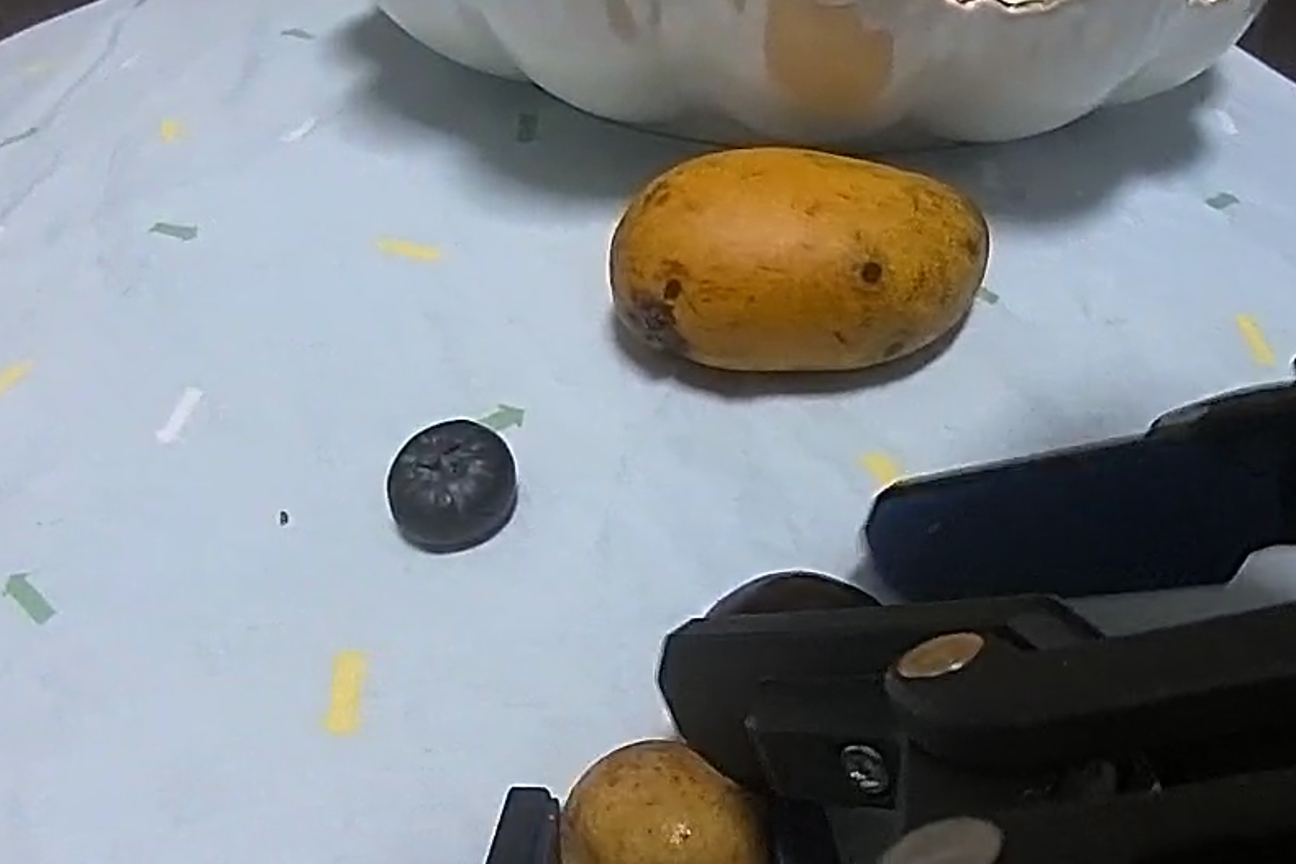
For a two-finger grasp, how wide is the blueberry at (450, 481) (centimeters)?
2.1 cm
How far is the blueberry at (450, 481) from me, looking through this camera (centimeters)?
15.7 cm
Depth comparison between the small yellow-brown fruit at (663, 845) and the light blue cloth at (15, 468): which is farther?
The light blue cloth
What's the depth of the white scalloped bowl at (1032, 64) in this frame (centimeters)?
17.5 cm
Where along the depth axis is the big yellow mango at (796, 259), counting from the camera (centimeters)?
16.2 cm
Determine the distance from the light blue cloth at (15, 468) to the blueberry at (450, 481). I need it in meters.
0.099 m
